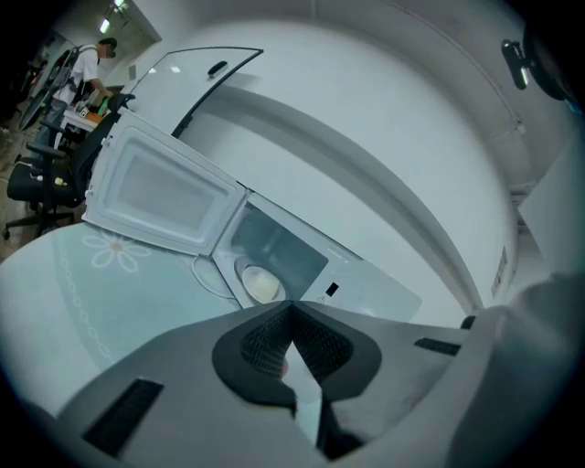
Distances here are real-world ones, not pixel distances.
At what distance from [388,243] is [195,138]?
145.8cm

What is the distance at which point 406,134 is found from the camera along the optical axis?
0.56 meters

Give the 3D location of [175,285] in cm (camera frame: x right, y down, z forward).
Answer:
(-24.8, 10.8, 23.0)

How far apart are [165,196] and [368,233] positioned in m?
0.91

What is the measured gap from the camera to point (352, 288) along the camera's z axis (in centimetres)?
17.0

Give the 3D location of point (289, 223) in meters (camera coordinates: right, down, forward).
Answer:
(-0.007, -0.023, 0.283)

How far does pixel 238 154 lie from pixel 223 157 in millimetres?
96

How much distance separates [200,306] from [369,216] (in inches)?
34.16

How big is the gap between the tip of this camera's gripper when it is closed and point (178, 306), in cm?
24.9

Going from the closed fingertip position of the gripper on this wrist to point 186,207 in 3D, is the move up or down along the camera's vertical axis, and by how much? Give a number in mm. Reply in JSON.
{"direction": "up", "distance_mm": 118}

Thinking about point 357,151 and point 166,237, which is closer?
point 166,237

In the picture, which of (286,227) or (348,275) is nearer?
(348,275)

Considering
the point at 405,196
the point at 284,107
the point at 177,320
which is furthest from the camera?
the point at 405,196

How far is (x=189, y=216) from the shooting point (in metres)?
0.30

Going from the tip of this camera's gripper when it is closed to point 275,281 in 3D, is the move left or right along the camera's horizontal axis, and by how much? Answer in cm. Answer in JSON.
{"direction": "left", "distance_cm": 5.2}

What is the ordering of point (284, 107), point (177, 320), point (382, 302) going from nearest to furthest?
1. point (382, 302)
2. point (177, 320)
3. point (284, 107)

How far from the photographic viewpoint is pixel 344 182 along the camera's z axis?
0.74 metres

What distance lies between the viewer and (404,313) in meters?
0.13

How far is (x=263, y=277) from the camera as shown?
0.34 meters

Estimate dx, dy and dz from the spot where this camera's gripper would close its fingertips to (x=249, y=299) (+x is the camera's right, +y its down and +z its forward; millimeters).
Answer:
(-105, 94, 180)

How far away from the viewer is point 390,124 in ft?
1.85

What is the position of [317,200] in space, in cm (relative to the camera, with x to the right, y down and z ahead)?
(13.9, -18.9, 74.9)

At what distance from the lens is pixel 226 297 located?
0.30 m

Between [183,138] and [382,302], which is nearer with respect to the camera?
[382,302]

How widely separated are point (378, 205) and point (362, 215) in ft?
0.43

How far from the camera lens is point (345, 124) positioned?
568 millimetres

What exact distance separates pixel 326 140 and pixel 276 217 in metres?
0.66
